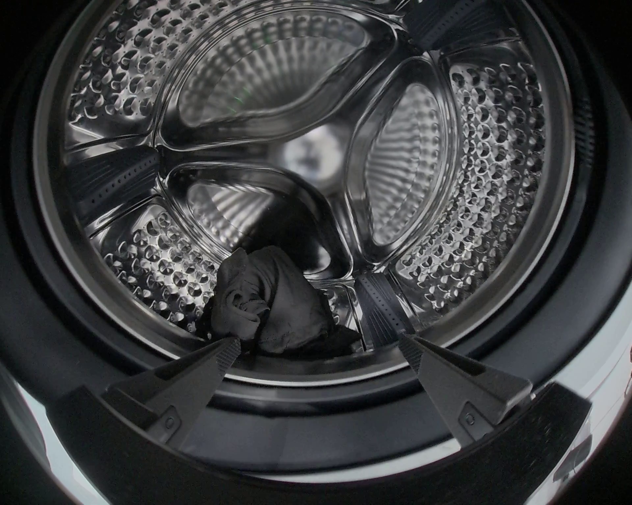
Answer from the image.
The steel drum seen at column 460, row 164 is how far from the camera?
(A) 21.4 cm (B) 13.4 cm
(A)
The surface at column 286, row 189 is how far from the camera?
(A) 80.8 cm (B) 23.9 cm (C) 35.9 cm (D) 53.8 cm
(B)
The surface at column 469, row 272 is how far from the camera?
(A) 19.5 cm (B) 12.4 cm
(A)
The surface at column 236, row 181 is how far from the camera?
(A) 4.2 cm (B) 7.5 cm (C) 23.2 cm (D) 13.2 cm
(C)
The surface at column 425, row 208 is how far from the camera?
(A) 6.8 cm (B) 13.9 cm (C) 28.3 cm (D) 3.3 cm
(C)
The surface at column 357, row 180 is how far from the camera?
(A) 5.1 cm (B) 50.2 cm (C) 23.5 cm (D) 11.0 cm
(C)
